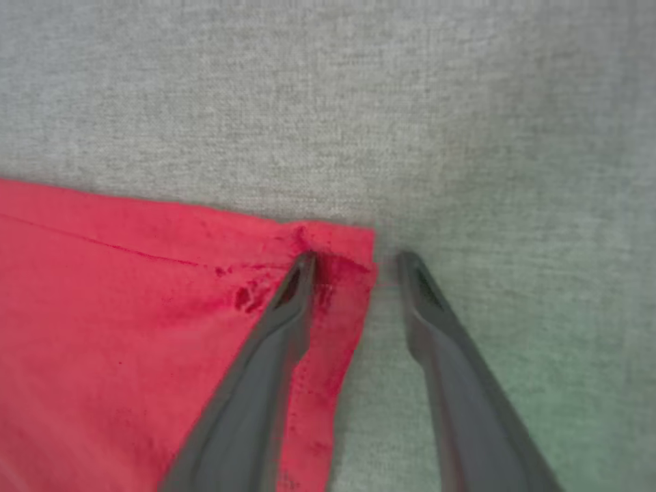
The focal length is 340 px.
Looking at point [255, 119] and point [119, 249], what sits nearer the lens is point [255, 119].
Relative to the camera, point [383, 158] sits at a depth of 8.8 cm.
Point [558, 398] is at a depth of 8.2 cm.
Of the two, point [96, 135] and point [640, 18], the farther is point [96, 135].
